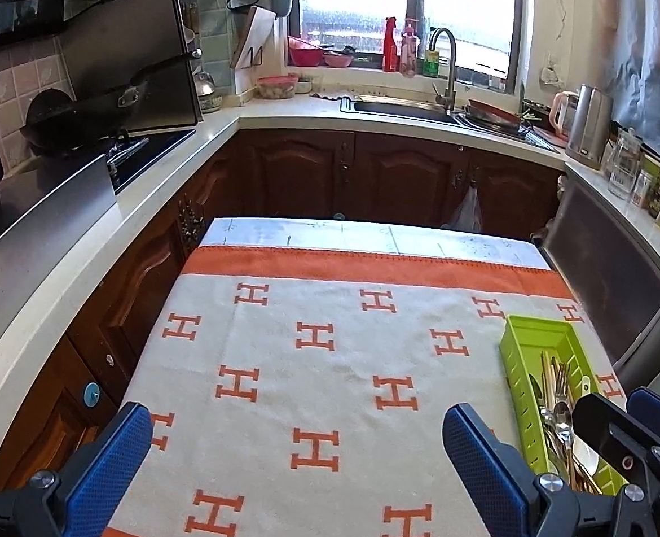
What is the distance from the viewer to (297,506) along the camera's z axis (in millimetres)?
254

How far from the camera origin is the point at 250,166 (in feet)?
3.442

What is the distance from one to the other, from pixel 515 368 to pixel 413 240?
1.031 ft

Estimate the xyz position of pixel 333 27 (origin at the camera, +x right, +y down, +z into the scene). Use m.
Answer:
(0.047, -1.119, 1.325)

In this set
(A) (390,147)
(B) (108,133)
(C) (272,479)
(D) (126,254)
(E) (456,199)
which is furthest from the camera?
(E) (456,199)

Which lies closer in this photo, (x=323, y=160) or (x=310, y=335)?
(x=310, y=335)

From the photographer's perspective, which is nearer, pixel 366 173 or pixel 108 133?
pixel 108 133

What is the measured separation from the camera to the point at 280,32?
1.218 m

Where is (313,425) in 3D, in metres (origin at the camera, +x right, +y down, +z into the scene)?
(-0.015, 0.157, 0.324)

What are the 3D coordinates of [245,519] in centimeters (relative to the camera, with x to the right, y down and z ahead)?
(-6.9, 21.8, 23.8)

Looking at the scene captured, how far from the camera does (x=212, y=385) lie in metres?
0.351

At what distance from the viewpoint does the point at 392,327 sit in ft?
1.446

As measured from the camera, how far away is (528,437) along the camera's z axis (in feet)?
0.970

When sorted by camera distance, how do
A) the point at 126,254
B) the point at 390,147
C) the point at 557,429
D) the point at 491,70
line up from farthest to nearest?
the point at 491,70
the point at 390,147
the point at 126,254
the point at 557,429

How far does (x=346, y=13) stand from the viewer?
128.2 centimetres

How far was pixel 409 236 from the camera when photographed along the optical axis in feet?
2.066

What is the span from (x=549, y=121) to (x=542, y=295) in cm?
105.3

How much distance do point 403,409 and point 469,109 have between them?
1.207 m

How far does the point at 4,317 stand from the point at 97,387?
0.187m

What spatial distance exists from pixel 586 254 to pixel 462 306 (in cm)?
69.9

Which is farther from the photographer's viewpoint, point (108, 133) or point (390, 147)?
point (390, 147)

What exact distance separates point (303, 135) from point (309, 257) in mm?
585

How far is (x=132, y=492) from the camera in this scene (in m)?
0.238
